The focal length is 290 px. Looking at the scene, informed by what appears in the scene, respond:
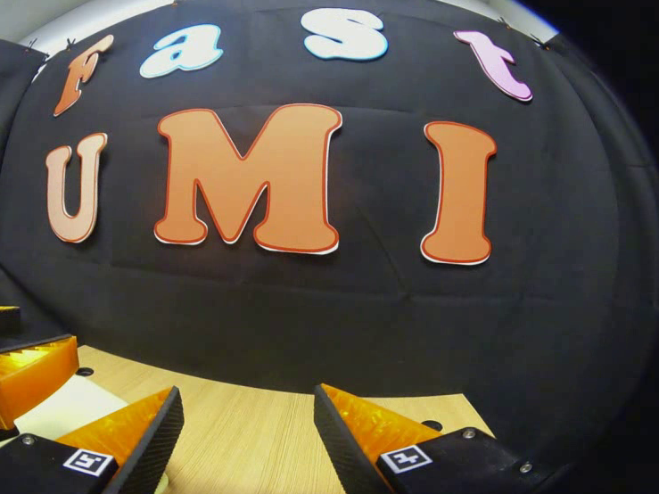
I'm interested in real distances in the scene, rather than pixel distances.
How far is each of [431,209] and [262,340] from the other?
42.8 centimetres

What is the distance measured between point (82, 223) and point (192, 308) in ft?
1.200

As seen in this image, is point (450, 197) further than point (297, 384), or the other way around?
point (297, 384)

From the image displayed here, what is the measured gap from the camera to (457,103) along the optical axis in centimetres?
48.2

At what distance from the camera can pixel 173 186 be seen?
483 millimetres

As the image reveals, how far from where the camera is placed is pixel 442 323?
1.725 ft

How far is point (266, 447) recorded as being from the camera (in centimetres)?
38.0

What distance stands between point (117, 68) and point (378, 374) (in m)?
1.113

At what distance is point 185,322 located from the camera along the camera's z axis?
1.744 feet

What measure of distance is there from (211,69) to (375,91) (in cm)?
35.0

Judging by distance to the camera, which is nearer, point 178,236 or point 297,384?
point 178,236

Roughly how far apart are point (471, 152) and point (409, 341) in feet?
1.401

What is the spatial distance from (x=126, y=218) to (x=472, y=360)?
83.7 centimetres

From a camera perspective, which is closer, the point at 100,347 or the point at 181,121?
the point at 181,121

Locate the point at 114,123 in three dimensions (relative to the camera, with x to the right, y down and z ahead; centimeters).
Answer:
(-47.4, -35.5, 48.2)

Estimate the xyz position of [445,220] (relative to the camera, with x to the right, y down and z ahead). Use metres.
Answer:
(0.214, -0.055, 0.493)

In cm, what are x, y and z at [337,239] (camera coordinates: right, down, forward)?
(1.4, -1.5, 49.2)

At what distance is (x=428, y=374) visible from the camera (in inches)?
21.86

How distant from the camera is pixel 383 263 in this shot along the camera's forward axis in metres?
0.502

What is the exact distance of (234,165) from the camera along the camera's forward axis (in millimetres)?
478

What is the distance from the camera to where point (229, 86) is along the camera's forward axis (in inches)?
18.92
